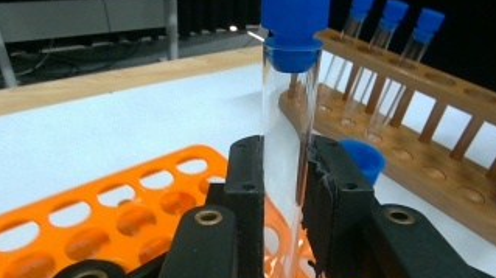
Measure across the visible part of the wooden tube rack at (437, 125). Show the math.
Actual span ≈ 9.0 cm
Edges: (412, 189), (456, 78)
Apparent span = √((456 - 412)² + (189 - 78)²) = 119 px
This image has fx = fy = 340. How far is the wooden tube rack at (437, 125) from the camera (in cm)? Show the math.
Distance = focal length × actual span / apparent span = 340 × 9.0 / 119 = 25.7 cm
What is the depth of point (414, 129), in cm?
35.4
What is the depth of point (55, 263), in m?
0.14
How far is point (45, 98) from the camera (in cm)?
36.9
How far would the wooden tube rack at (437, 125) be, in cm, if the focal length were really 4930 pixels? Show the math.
Distance = focal length × actual span / apparent span = 4930 × 9.0 / 119 = 372.9 cm
